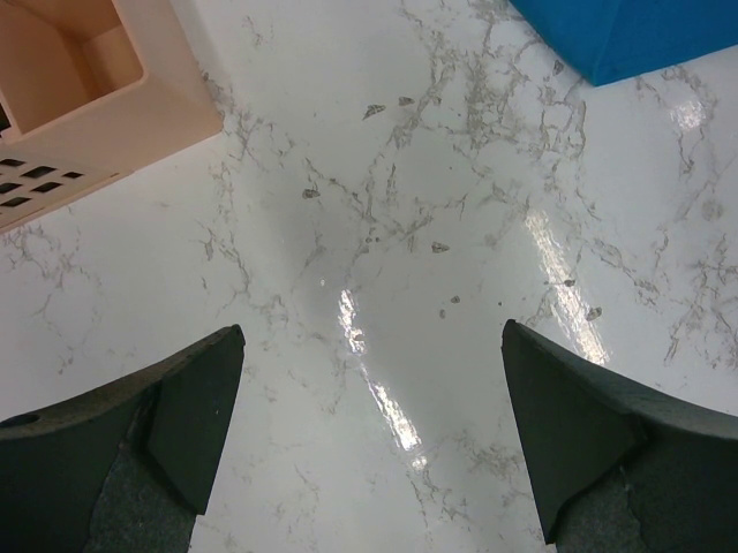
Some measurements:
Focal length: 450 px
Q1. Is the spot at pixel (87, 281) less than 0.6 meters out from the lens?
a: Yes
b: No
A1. a: Yes

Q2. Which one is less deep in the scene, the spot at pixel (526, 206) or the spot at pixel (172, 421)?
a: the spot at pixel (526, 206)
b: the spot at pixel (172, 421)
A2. b: the spot at pixel (172, 421)

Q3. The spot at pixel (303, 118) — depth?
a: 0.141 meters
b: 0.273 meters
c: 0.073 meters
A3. b: 0.273 meters

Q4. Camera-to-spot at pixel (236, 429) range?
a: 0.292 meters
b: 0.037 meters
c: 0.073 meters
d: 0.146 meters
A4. a: 0.292 meters

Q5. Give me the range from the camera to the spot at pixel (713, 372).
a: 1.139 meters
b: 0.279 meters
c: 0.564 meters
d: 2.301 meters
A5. b: 0.279 meters

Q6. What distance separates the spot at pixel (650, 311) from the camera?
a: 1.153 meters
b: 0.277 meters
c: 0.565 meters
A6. b: 0.277 meters

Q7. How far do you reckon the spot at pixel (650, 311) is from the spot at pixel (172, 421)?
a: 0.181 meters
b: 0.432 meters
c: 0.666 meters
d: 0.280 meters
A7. d: 0.280 meters

